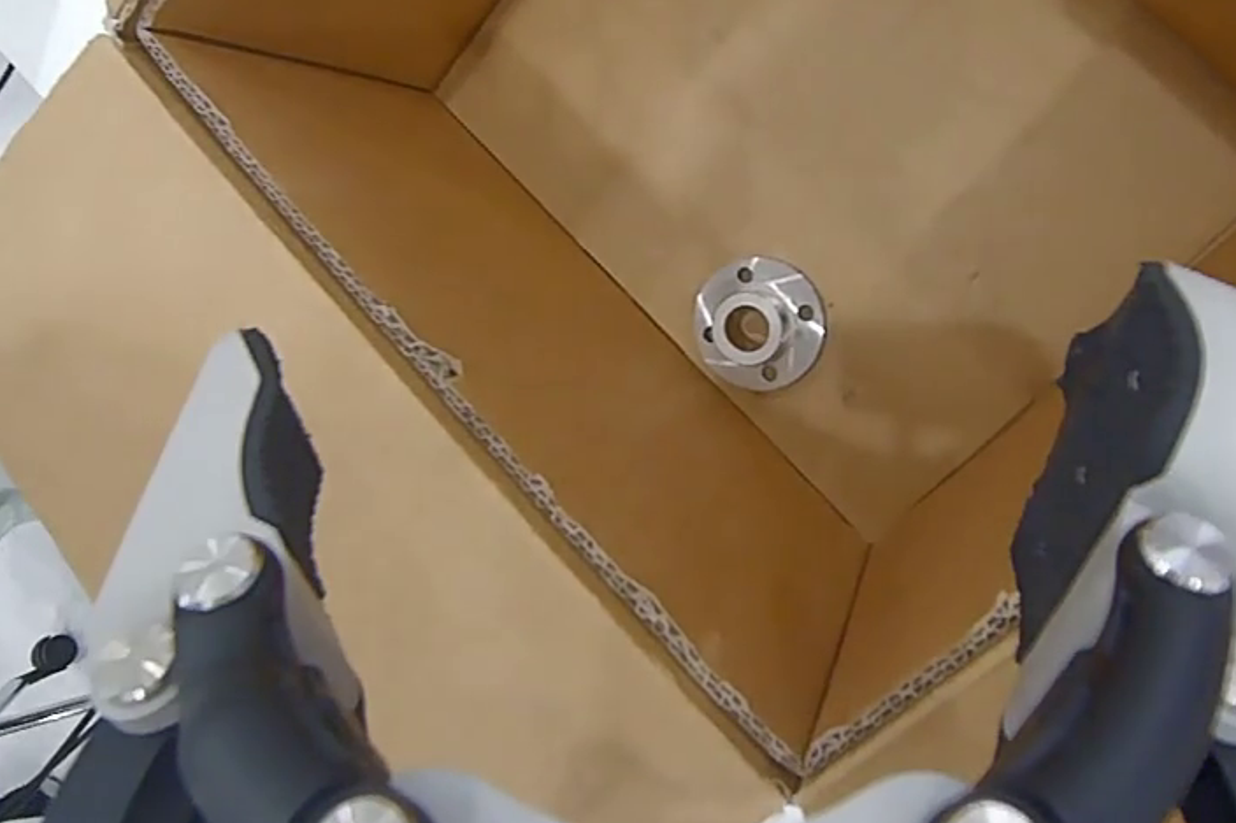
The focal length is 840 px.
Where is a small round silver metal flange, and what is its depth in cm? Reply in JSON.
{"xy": [754, 323], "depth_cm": 35.3}
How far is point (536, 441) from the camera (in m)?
0.242
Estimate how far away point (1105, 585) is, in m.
0.077
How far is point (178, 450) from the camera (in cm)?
9.7
